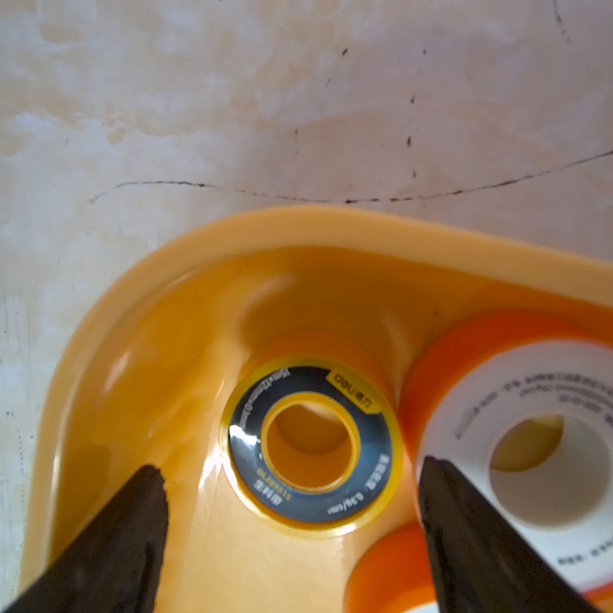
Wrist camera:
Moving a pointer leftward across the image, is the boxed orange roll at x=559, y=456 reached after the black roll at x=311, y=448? no
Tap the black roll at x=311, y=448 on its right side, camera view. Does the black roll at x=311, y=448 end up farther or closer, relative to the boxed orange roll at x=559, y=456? farther
